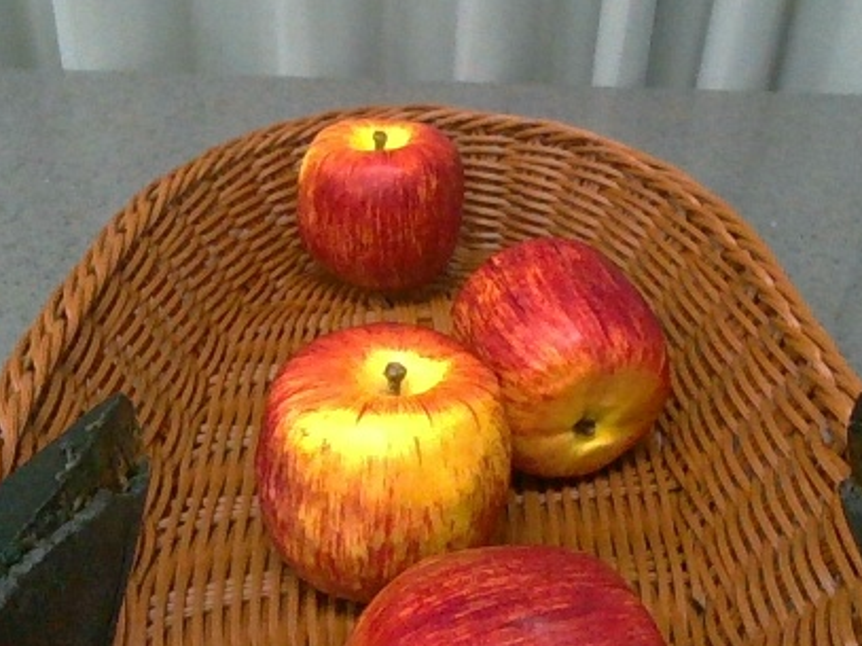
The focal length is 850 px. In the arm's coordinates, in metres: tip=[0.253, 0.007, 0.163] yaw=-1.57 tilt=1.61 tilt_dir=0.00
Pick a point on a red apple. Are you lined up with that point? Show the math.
Red apple: pixel (515, 634)
Where the gripper would land if lowered vertically: below the image
Gap right in the image ≈ 0.013 m
Gap up in the image ≈ 0.024 m
Image right, in the arm's axes = (cos(yaw), sin(yaw)) = (cos(-1.57), sin(-1.57)) = (0.001, -1.000)
Image up, in the arm's axes = (-sin(yaw), cos(yaw)) = (1.000, 0.001)
Move = gap right × image right + gap up × image up = 0.013 × (0.001, -1.000) + 0.024 × (1.000, 0.001) = (0.024, -0.013) m
New position = tip + move = (0.253, 0.007) + (0.024, -0.013) = (0.277, -0.006) m
Length of the move = √(0.024² + (-0.013)²) = 0.027 m
Lined up (within 0.02 m)? 0.027 ≥ 0.02, so no
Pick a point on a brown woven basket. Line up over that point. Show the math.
Brown woven basket: pixel (195, 291)
Where the gripper would land if lowered vertically: below the image
Gap right in the image ≈ -0.087 m
Gap up in the image ≈ 0.203 m
Image right, in the arm's axes = (cos(yaw), sin(yaw)) = (cos(-1.57), sin(-1.57)) = (0.001, -1.000)
Image up, in the arm's axes = (-sin(yaw), cos(yaw)) = (1.000, 0.001)
Move = gap right × image right + gap up × image up = -0.087 × (0.001, -1.000) + 0.203 × (1.000, 0.001) = (0.203, 0.087) m
New position = tip + move = (0.253, 0.007) + (0.203, 0.087) = (0.456, 0.094) m
Length of the move = √(0.203² + 0.087²) = 0.221 m
Lined up to begin with (within 0.02 m)? 0.221 ≥ 0.02, so no
